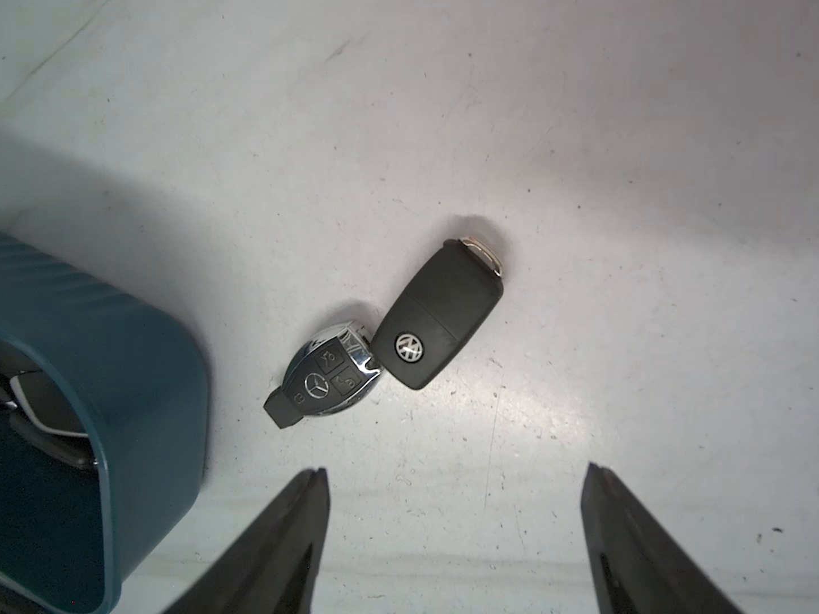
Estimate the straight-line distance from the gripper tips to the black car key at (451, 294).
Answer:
0.073 metres
